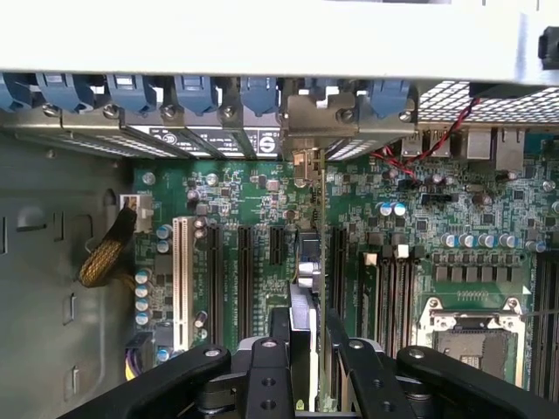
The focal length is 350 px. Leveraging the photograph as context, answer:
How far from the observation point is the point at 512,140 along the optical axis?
0.655 feet

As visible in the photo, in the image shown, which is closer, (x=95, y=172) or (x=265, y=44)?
(x=265, y=44)

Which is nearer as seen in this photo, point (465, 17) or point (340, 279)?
point (465, 17)

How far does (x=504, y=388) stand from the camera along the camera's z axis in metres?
0.083

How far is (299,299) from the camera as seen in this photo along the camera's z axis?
0.475ft

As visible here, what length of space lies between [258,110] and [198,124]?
0.92 inches

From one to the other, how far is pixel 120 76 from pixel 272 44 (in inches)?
2.11

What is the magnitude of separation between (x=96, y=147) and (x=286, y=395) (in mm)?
139

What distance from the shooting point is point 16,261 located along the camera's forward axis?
135 millimetres

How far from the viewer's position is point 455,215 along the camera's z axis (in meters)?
0.231

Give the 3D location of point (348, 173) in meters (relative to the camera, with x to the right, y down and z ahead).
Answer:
(0.046, -0.027, 0.229)

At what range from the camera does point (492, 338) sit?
0.769 ft

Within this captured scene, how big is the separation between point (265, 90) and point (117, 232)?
111 millimetres

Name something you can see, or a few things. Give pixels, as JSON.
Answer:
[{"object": "gpu", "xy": [322, 235]}]

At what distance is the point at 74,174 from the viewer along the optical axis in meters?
0.173

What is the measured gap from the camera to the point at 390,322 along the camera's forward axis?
9.13 inches

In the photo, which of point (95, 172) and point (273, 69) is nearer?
point (273, 69)

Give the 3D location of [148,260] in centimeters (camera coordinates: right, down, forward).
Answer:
(-8.7, 3.1, 22.9)
